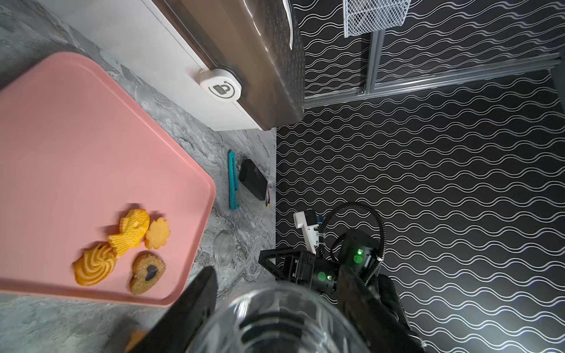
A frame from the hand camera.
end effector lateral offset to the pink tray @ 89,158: Left by 9 inches
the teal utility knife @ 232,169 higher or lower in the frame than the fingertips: Higher
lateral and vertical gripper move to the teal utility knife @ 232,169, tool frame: Left by 5 inches, down by 6 inches
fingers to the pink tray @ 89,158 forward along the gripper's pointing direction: 6 inches
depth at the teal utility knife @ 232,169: 20 inches
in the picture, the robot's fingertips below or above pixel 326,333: Above
